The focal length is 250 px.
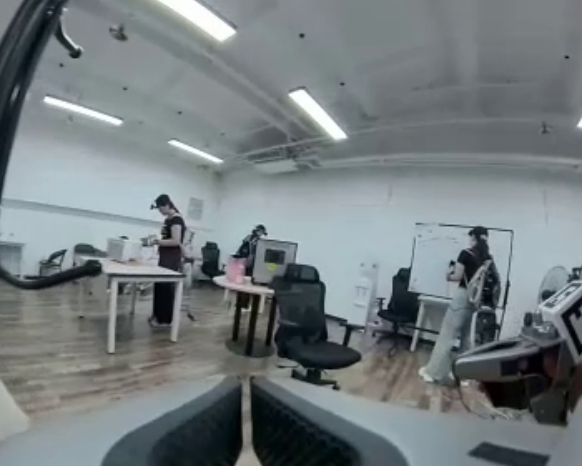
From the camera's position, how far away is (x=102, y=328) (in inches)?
82.81

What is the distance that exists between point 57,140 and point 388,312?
6276 mm

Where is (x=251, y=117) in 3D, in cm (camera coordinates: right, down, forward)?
(-63.1, -204.9, 421.5)

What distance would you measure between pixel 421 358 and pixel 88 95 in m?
6.256

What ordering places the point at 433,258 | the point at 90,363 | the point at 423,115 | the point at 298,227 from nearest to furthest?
the point at 90,363 → the point at 433,258 → the point at 423,115 → the point at 298,227

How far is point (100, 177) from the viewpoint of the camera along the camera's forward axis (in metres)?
3.973

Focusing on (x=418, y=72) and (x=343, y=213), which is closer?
(x=418, y=72)

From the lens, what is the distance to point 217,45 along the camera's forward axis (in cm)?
269.0

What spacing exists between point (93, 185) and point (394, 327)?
5.808 m

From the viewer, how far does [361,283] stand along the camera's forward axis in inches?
155.78

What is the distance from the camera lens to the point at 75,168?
3.552m

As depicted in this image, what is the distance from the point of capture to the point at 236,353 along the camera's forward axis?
2.331 meters

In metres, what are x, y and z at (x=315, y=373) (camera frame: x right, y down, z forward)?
(0.208, 1.026, 1.697)

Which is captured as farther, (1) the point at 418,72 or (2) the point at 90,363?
(1) the point at 418,72

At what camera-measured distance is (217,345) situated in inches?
95.84

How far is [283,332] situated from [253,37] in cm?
322.0

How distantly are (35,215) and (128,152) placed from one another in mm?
2229

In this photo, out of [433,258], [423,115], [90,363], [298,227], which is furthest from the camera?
[298,227]

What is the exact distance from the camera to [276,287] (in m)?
2.097

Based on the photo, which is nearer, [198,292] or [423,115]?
[423,115]

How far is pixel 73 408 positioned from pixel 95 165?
14.900ft

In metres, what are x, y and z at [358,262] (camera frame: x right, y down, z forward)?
(1.140, 0.477, 4.230)

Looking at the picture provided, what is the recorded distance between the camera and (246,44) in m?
2.711
